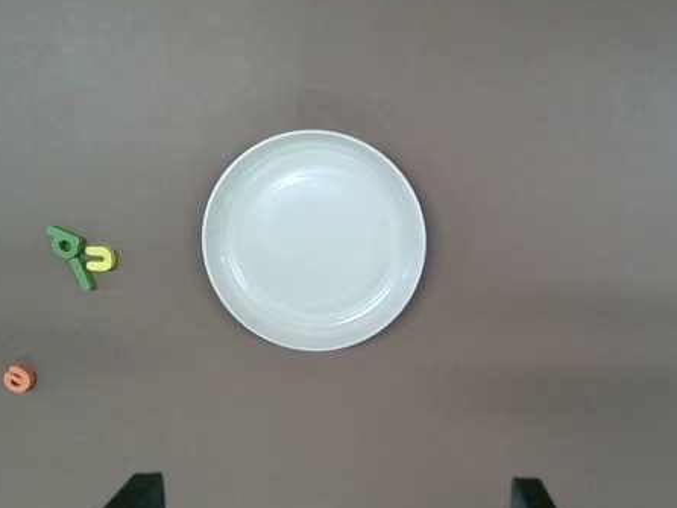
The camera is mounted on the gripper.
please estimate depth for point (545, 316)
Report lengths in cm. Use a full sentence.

From where the picture was taken, point (545, 316) is about 54.3 centimeters away.

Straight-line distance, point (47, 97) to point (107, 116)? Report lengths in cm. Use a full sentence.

As the crow flies, point (47, 97) to point (107, 116) is 5.5 centimeters.

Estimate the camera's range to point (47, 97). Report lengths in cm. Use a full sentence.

The range from the camera to point (47, 97) is 55.0 centimeters.

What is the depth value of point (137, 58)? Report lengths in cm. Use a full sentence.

The camera is separated from point (137, 58) by 53.8 centimeters.

